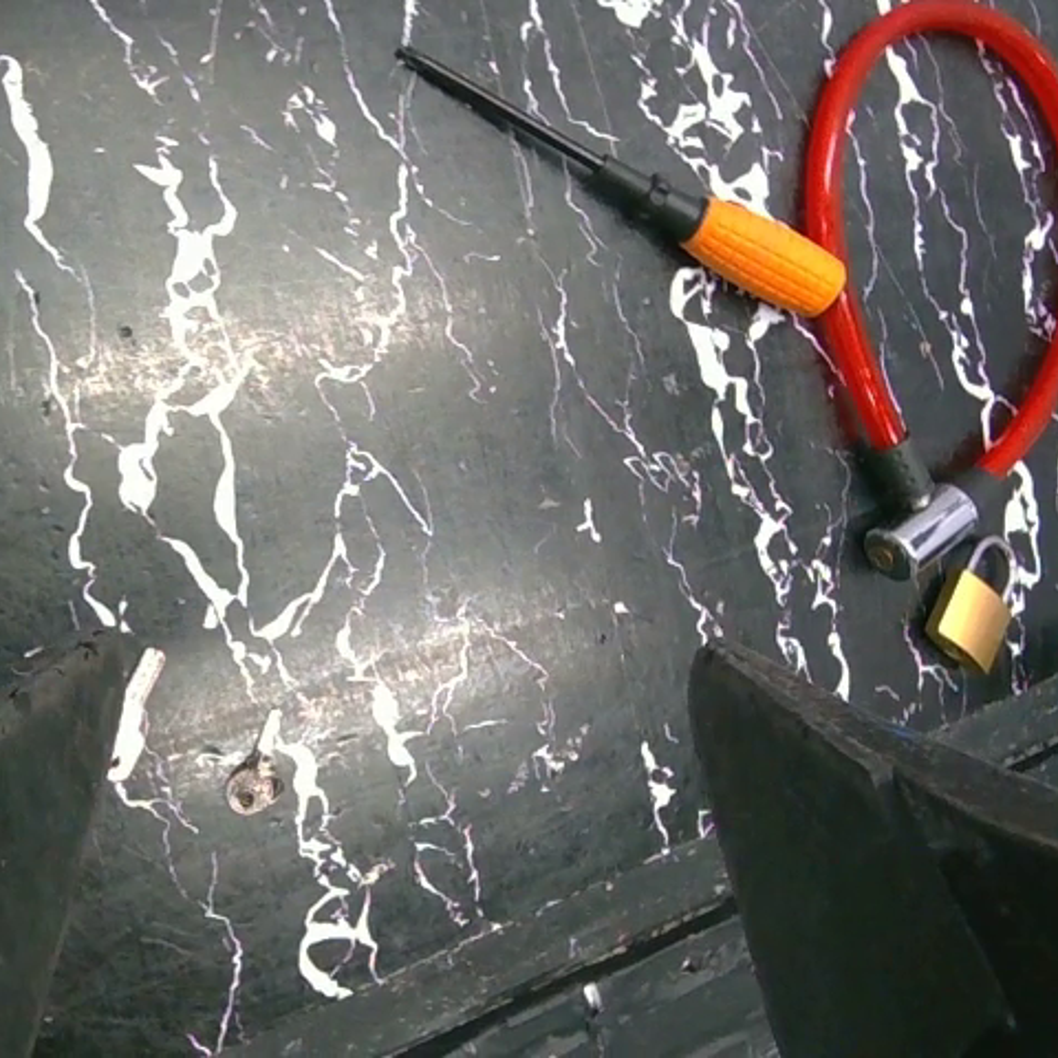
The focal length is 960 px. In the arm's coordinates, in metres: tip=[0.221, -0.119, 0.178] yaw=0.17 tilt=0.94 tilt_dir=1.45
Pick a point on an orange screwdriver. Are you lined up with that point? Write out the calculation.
Orange screwdriver: pixel (735, 241)
Spot straight below the gripper: (218, 599)
Gap right in the image ≈ 0.183 m
Gap up in the image ≈ 0.129 m
Image right, in the arm's axes = (cos(yaw), sin(yaw)) = (cos(0.17), sin(0.17)) = (0.986, 0.169)
Image up, in the arm's axes = (-sin(yaw), cos(yaw)) = (-0.169, 0.986)
Move = gap right × image right + gap up × image up = 0.183 × (0.986, 0.169) + 0.129 × (-0.169, 0.986) = (0.159, 0.158) m
Target = tip + move = (0.221, -0.119) + (0.159, 0.158) = (0.380, 0.039) m
Length of the move = √(0.159² + 0.158²) = 0.224 m
Lined up (within 0.02 m)? 0.224 ≥ 0.02, so no
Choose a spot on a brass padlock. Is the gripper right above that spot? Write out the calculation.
Brass padlock: pixel (968, 618)
Spot straight below the gripper: (218, 599)
Gap right in the image ≈ 0.313 m
Gap up in the image ≈ -0.013 m
Image right, in the arm's axes = (cos(yaw), sin(yaw)) = (cos(0.17), sin(0.17)) = (0.986, 0.169)
Image up, in the arm's axes = (-sin(yaw), cos(yaw)) = (-0.169, 0.986)
Move = gap right × image right + gap up × image up = 0.313 × (0.986, 0.169) + (-0.013) × (-0.169, 0.986) = (0.311, 0.040) m
Target = tip + move = (0.221, -0.119) + (0.311, 0.040) = (0.532, -0.079) m
Length of the move = √(0.311² + 0.040²) = 0.314 m
Lined up (within 0.02 m)? 0.314 ≥ 0.02, so no
